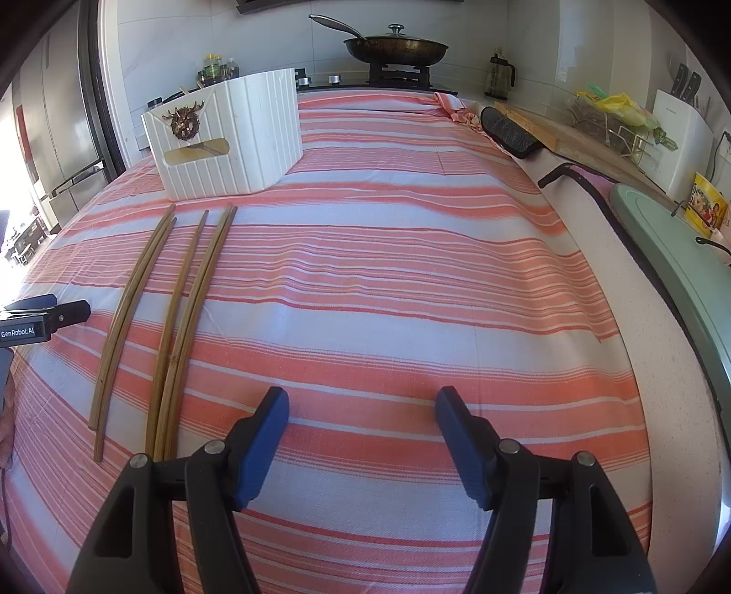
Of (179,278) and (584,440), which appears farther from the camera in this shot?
(179,278)

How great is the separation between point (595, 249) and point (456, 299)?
0.125m

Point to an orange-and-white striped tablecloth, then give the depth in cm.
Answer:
[411,283], 16.5 cm

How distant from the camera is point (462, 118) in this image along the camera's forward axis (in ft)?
1.499

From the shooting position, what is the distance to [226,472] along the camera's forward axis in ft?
0.209

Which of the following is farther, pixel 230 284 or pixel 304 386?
pixel 230 284

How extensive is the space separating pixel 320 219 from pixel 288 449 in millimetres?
169

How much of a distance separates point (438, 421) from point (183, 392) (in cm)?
12.6

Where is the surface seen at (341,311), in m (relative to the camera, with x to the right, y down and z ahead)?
(-0.011, -0.002, 0.153)

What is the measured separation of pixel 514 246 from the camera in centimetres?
18.2

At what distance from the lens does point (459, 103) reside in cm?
45.4

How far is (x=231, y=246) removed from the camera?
0.643 feet

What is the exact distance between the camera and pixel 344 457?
0.105m

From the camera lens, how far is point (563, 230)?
193 mm

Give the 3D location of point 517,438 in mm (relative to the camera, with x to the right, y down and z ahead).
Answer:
(70, 55, 103)

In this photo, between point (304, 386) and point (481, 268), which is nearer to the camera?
point (304, 386)

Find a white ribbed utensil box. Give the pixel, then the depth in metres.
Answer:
(237,141), 0.207 metres

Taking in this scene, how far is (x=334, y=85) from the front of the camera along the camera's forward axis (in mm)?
562

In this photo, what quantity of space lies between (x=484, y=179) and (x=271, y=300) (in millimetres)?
239
